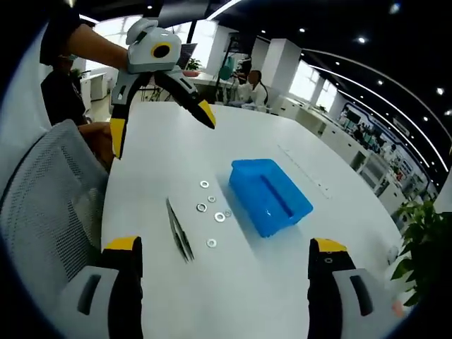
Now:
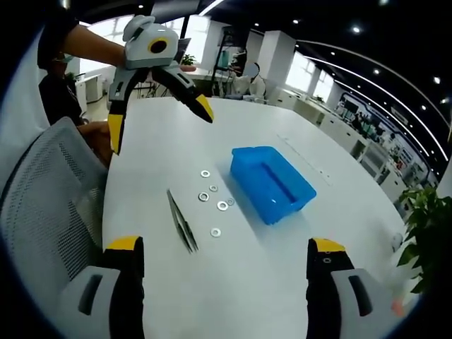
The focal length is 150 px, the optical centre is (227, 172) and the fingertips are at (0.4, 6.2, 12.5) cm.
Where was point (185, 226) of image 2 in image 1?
[182, 236]
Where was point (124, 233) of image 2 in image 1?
[123, 234]
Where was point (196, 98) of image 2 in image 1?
[199, 104]
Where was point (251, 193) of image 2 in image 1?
[249, 206]
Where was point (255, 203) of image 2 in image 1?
[252, 215]
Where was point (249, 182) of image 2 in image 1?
[247, 195]
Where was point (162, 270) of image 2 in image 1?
[159, 276]
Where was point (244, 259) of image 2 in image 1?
[238, 270]
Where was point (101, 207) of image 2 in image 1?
[100, 211]
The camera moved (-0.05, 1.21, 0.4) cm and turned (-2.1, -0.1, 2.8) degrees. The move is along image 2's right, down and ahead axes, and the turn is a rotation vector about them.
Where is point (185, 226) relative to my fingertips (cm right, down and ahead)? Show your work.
Match in image 1: (182, 236)
Lens distortion: small
Corrected for the turn = (182, 236) rotated by (2.1, 0.1, -2.8) degrees = (186, 232)
Disparity in y = 232 - 226 = 6 px, too small to triangulate
Estimated depth ≈ 21.3 cm
Right of the camera ≈ -6.4 cm
Down from the camera ≈ 8.3 cm
From the fingertips = (right, down, depth) - fingertips = (-6.4, 8.3, 21.3) - (0.4, 6.2, 12.5) = (-6.8, 2.1, 8.8) cm
Would closing now pinch that exact spot? no
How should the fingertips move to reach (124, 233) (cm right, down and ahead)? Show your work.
Match in image 1: (123, 234)
Lens distortion: too large to triangulate
Estimated depth ≈ 17.3 cm
Right of the camera ≈ -15.5 cm
Down from the camera ≈ 9.2 cm
From the fingertips = (right, down, depth) - fingertips = (-15.5, 9.2, 17.3) - (0.4, 6.2, 12.5) = (-15.9, 3.0, 4.8) cm
Would closing now pinch that exact spot? no
